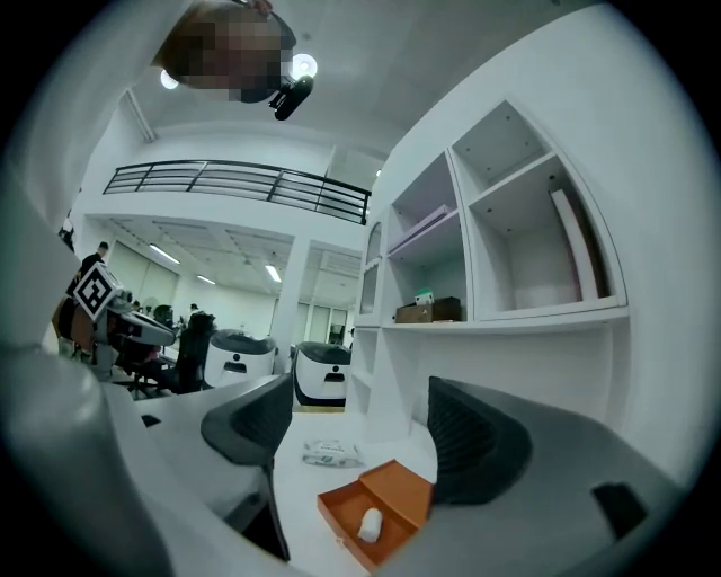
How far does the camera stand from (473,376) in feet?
1.688

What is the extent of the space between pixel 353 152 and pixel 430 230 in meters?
4.127

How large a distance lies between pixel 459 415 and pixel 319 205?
3.104 meters

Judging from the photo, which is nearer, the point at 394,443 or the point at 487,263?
the point at 487,263

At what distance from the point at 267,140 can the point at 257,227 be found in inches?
109.92

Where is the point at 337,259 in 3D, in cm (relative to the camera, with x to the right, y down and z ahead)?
(-46.6, -52.8, 327.3)

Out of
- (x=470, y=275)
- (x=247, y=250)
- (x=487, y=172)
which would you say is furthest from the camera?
(x=247, y=250)

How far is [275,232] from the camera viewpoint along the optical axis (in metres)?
2.169

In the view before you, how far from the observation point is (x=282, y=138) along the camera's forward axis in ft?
9.932

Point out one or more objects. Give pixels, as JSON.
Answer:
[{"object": "box", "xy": [383, 508]}, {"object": "wipes packet", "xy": [330, 453]}]

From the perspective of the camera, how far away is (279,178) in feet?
8.224

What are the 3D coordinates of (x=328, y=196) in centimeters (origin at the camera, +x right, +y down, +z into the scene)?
(-58.0, -159.5, 276.9)

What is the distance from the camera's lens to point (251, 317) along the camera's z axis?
490.7 cm

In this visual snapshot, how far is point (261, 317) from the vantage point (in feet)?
16.438

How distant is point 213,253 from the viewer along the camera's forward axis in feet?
10.522

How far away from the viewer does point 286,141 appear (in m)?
3.052

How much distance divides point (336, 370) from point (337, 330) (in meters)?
3.782

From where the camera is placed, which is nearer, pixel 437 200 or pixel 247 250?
pixel 437 200
